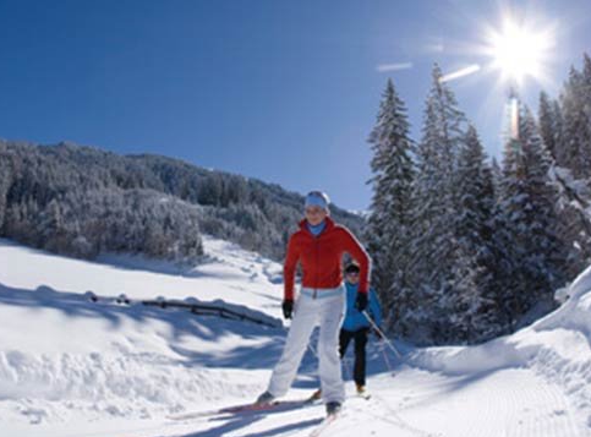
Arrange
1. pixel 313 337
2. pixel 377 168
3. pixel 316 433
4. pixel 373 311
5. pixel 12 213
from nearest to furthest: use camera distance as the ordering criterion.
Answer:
pixel 316 433 < pixel 373 311 < pixel 313 337 < pixel 377 168 < pixel 12 213

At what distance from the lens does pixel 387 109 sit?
24233 mm

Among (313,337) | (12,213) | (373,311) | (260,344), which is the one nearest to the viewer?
(373,311)

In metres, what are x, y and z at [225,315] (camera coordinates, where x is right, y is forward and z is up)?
(-2.38, 15.20, -3.29)

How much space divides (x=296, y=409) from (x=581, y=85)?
44.8m

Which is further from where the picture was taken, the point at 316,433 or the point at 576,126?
the point at 576,126

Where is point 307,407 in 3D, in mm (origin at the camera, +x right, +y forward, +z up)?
(132, 5164, -2147)

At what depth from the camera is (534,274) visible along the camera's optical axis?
24.1 metres

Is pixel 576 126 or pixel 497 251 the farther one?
pixel 576 126

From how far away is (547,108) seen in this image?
4743 centimetres

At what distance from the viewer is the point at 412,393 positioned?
658cm

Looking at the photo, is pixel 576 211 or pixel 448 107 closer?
pixel 576 211

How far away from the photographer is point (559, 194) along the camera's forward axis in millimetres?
20241

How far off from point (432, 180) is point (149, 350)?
17.6 metres

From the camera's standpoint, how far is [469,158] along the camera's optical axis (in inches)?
922

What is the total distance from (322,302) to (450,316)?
53.0 ft

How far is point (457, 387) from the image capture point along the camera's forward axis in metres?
6.34

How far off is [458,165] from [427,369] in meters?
15.2

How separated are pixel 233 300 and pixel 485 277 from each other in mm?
18074

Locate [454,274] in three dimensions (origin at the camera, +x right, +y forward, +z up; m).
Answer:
(6.97, 20.31, -2.48)

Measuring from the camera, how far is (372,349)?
14.5m

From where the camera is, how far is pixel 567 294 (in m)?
8.40

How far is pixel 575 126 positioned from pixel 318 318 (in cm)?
3996
